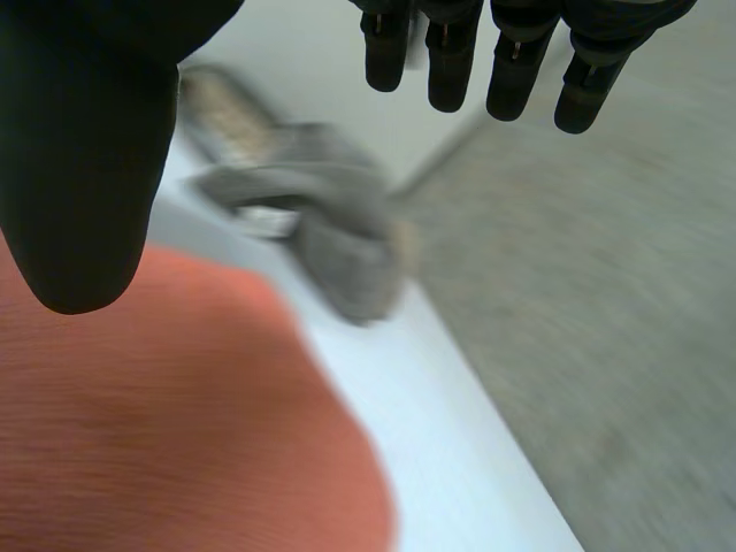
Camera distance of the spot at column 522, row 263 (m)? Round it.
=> 0.74 m
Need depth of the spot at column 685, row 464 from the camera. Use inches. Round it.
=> 21 in
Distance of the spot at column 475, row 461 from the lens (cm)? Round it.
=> 48 cm
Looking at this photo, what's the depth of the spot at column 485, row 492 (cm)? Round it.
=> 44 cm
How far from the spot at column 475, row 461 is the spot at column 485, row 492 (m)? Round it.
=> 0.04 m
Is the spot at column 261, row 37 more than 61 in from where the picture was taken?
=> no
